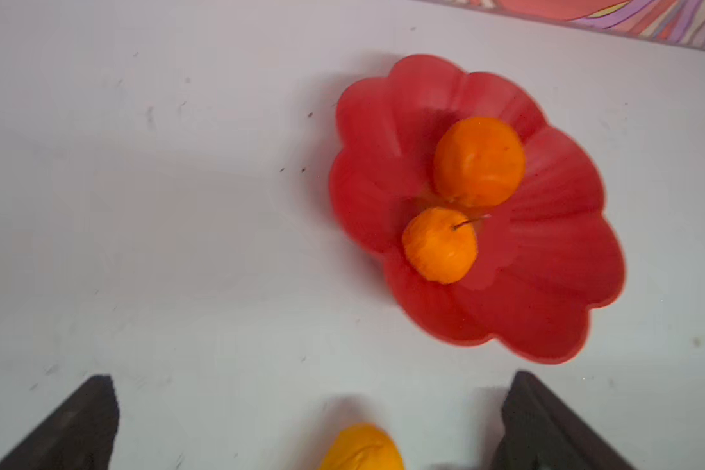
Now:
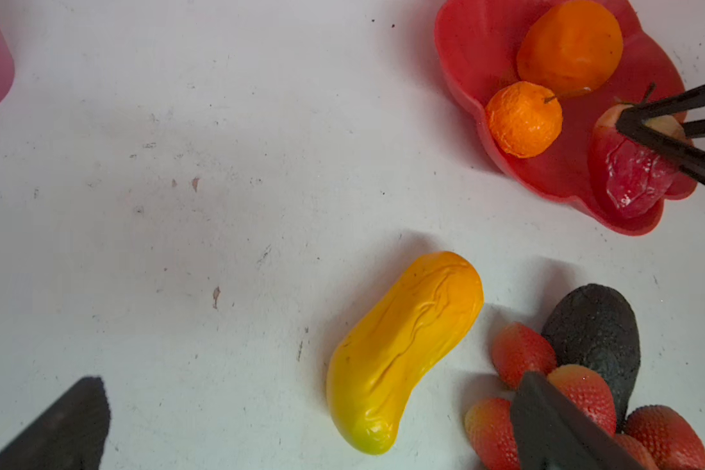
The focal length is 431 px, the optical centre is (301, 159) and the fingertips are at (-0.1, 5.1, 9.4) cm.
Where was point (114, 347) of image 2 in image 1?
out of view
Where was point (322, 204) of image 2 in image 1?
[238, 389]
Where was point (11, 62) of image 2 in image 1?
out of view
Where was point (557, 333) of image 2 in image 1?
out of view
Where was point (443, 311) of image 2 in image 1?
out of view
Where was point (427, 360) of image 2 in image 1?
out of view
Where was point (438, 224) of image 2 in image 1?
[366, 379]
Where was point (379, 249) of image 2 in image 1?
[304, 427]
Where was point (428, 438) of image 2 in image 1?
out of view
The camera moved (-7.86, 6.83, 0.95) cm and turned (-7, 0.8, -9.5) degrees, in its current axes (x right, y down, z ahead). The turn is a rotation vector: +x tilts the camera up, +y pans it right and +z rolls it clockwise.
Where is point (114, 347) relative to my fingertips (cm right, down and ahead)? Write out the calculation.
In image 1: out of view, so can't triangulate
Depth by eye ≈ 21.8 cm
Right of the camera ≈ -9.5 cm
Down from the camera ≈ 8.9 cm
From the fingertips = (right, down, depth) − fingertips = (-9.5, 8.9, 21.8) − (-0.1, 5.1, 9.4) = (-9.4, 3.8, 12.4) cm
Is that point where the fingertips would close? no
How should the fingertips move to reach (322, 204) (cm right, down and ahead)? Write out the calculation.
In image 1: (238, 389)
Lens distortion: small
Without the rotation = (238, 389) rotated by (7, -0.8, 9.5) degrees = (204, 313)
Disparity in x = 204 − 322 = -118 px
Pixels from centre = 204 − 301 = -97 px
Depth = (focal length × move right − pixels from centre × move ahead) / disparity = (431 × (-7.86) − (-97) × 0.95) / (-118) = (-3387.66 − (-92.15)) / (-118) = -3295.51 / (-118) = 27.9 cm
Right of the camera ≈ 1.4 cm
Down from the camera ≈ 2.7 cm
From the fingertips = (right, down, depth) − fingertips = (1.4, 2.7, 27.9) − (-0.1, 5.1, 9.4) = (1.5, -2.4, 18.5) cm
Is that point where the fingertips would close? no
